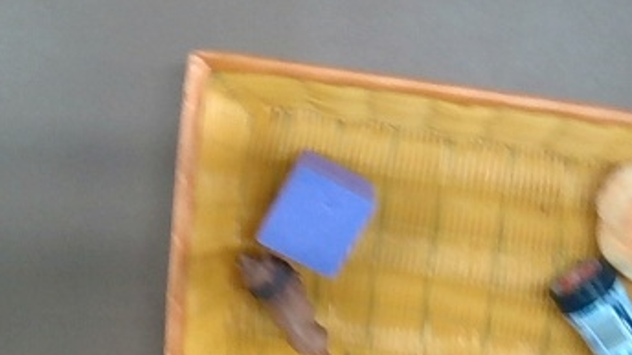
- If the block at pixel (316, 219) rested centered on top of the yellow basket at pixel (487, 177), would it hide the yellow basket at pixel (487, 177) from a camera looking straight down?
A) yes
B) no
- B
- Two boxes are each made to snugly fit one item, the yellow basket at pixel (487, 177) or the block at pixel (316, 219). Which box is made for the block at pixel (316, 219), the smaller box or the bigger box?
A) the bigger box
B) the smaller box
- B
